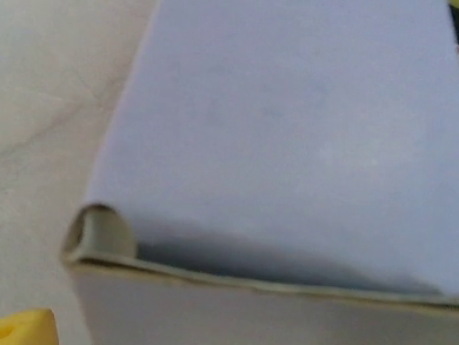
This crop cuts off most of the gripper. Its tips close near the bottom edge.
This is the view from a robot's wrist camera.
In 3D, how far are the fingertips from the paper box @ (297, 234)?
=> About 6.7 cm.
